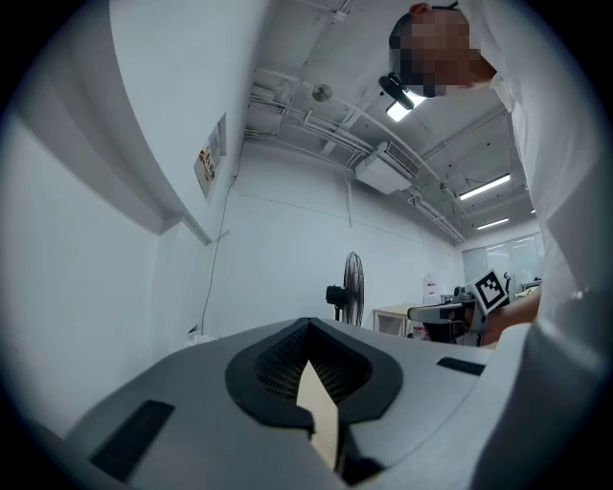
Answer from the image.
I need to know if point [288, 286] is closer than 0.65 metres to the camera. Return a boolean.

false

Estimate how far from the lens point [405, 265] is.

Depth: 2.58 metres.

Point [225, 136] is how far from the camera?

Looks like 0.93 metres.

Which is further into the scene, point [262, 146] or point [231, 149]?

Point [262, 146].

Please tell me the depth of point [365, 319] as seen from the camera.

That's 1.95 metres.

